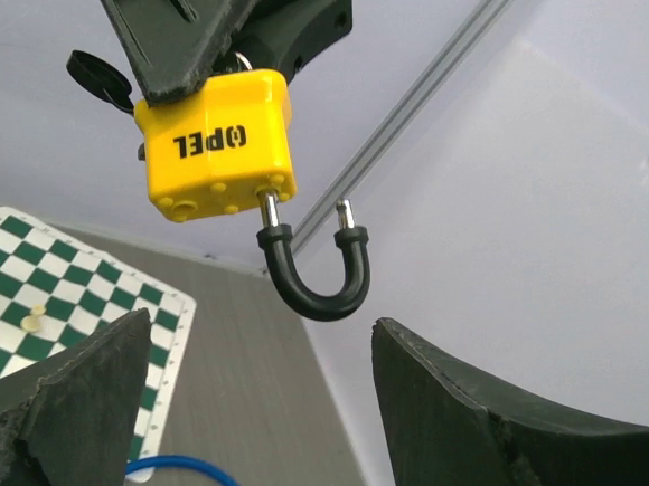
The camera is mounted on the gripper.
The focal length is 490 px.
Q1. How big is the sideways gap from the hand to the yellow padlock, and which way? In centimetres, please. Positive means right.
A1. -1.1

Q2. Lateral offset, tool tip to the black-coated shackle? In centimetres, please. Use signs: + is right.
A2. 1.9

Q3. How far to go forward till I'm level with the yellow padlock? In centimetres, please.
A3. 3.2

